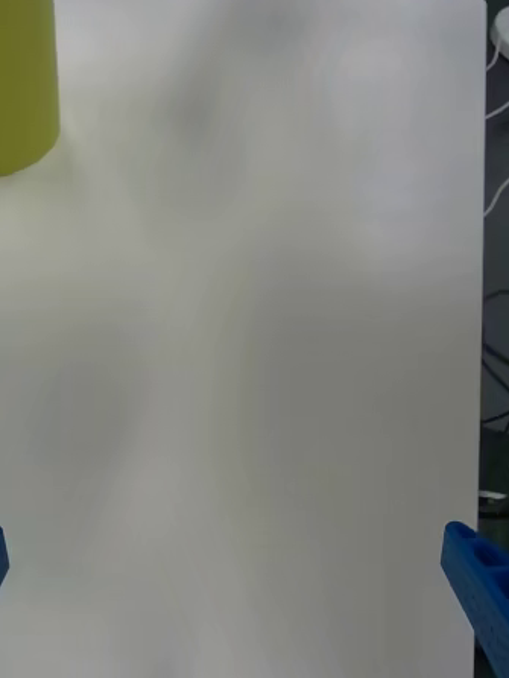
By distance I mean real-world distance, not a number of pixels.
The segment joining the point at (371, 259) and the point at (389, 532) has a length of 25.6 cm.
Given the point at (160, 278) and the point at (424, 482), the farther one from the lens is the point at (160, 278).
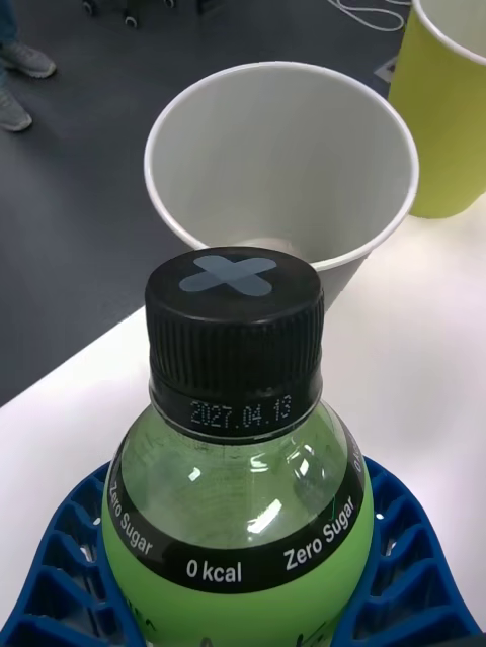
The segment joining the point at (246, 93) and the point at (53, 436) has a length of 40.8 cm.
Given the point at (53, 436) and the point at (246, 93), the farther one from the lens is the point at (53, 436).
